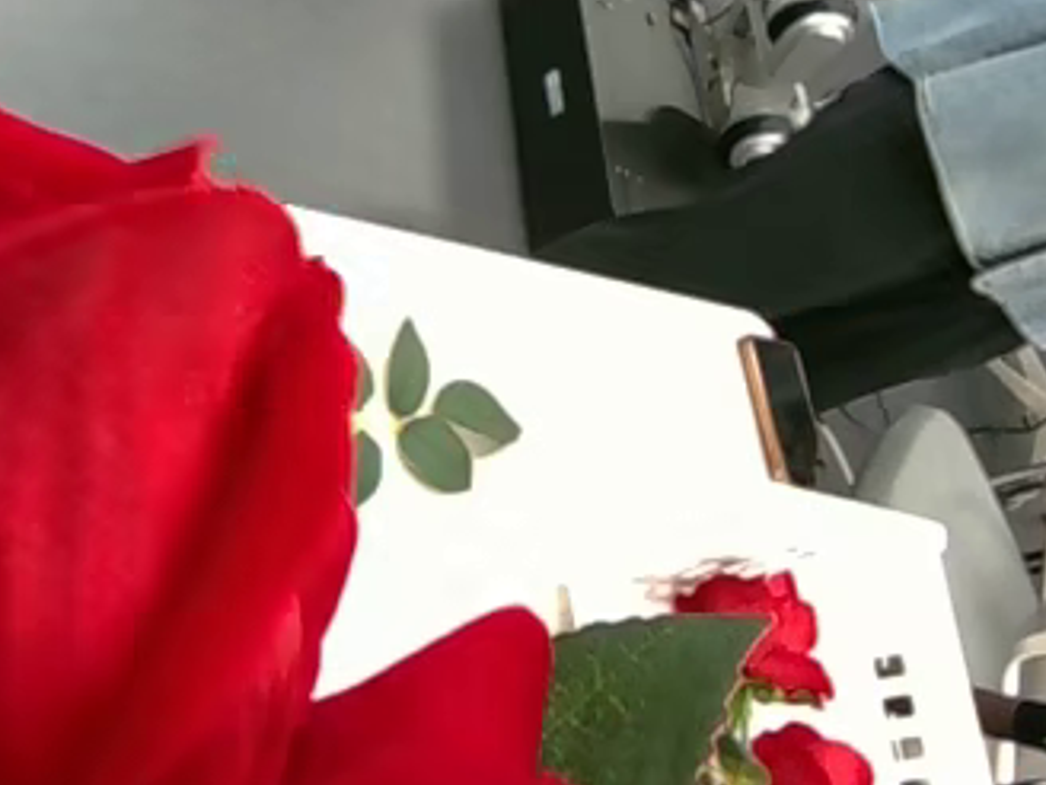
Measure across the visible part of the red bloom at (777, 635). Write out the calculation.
Actual span ≈ 9.2 cm
Edges: (717, 575), (832, 691)
Span in the image = √((832 − 717)² + (691 − 575)²) = 163 px
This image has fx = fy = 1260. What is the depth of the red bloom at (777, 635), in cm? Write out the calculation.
Distance = focal length × actual span / span in the image = 1260 × 9.2 / 163 = 71.1 cm
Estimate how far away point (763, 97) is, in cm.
228.5
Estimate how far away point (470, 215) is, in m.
2.077
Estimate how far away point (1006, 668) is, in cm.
180.1
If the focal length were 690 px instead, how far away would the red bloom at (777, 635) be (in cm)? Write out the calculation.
Distance = focal length × actual span / span in the image = 690 × 9.2 / 163 = 38.9 cm
